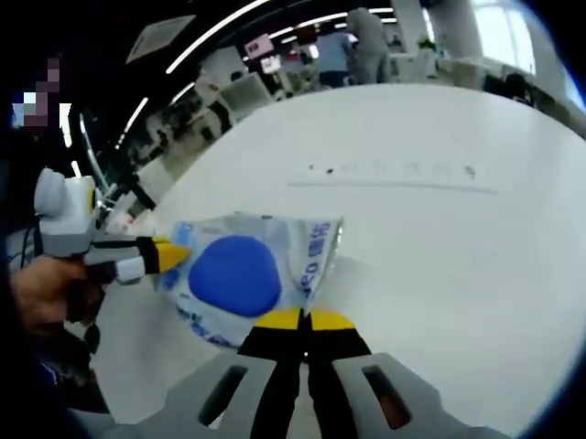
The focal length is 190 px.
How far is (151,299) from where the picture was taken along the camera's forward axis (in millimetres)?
220

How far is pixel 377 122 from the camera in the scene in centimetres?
32.8

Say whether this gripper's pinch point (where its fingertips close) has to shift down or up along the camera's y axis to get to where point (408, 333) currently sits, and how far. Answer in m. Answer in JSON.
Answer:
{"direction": "down", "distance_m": 0.026}

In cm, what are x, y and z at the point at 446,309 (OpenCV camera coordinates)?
(11.2, 6.7, 10.8)

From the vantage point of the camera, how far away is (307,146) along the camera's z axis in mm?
339

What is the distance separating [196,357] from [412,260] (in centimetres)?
23.2

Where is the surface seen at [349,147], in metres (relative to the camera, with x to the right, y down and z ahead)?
(0.077, -0.122, 0.292)

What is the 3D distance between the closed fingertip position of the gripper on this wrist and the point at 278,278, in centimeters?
3.4

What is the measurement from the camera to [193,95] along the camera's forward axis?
130.81 inches

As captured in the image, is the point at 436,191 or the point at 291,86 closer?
the point at 436,191

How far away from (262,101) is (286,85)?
214.9 cm

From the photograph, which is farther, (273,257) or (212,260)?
(212,260)

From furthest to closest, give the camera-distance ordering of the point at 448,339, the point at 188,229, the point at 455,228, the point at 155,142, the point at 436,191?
1. the point at 155,142
2. the point at 188,229
3. the point at 436,191
4. the point at 455,228
5. the point at 448,339

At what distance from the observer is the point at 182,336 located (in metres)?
0.17

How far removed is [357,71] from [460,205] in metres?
2.35

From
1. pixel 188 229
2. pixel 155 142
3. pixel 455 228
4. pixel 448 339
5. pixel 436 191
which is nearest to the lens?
pixel 448 339

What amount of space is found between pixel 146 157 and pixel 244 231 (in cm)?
523.6

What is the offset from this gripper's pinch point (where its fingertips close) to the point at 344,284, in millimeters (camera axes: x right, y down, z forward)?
(25, -3, 28)

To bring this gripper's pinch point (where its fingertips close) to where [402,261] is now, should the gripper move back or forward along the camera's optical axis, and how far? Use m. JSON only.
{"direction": "forward", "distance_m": 0.022}

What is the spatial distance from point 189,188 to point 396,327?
1.621ft

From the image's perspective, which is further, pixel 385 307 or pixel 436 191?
pixel 436 191

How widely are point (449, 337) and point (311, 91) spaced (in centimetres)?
258.9

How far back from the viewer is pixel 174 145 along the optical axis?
376.2cm

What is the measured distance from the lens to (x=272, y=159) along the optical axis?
35.2 centimetres

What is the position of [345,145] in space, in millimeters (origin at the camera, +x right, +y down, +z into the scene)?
(73, -128, 299)

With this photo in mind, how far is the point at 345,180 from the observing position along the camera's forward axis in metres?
0.24

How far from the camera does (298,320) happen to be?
0.10 m
